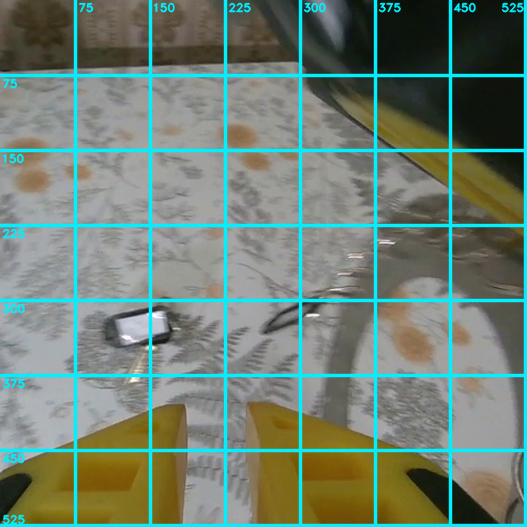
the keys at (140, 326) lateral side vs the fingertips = left
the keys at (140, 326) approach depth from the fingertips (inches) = 6.7
